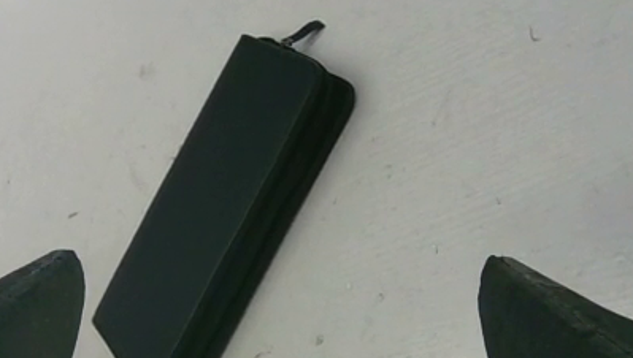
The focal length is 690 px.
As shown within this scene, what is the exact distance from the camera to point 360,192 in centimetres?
38.4

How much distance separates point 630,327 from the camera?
10.4cm

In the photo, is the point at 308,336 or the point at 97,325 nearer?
the point at 308,336

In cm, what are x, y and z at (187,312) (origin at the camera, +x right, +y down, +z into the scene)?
(-7.4, 7.7, 39.4)

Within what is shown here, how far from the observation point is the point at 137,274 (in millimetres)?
441

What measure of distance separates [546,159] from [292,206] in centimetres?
14.6

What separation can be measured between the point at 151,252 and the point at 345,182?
0.450ft

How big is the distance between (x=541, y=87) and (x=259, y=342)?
0.21m

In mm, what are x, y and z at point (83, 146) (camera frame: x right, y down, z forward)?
(-196, -27, 570)

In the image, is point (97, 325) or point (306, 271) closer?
point (306, 271)

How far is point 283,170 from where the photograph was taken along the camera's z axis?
1.285 ft

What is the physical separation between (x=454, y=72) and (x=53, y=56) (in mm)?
434

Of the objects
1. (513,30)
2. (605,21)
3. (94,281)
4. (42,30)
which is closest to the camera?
(605,21)

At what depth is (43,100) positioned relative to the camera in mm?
638

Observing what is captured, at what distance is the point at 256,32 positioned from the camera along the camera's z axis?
48.1 cm

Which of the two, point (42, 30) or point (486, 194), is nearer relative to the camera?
point (486, 194)

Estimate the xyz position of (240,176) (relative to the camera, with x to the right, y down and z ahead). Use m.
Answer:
(-0.045, -0.001, 0.404)

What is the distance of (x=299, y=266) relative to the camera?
0.40 metres

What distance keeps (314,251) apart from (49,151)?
322 millimetres

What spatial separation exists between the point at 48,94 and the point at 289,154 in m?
0.34

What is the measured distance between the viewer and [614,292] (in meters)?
0.29

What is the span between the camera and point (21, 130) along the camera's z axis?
2.121ft

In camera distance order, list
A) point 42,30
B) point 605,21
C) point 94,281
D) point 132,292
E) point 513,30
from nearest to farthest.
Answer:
1. point 605,21
2. point 513,30
3. point 132,292
4. point 94,281
5. point 42,30
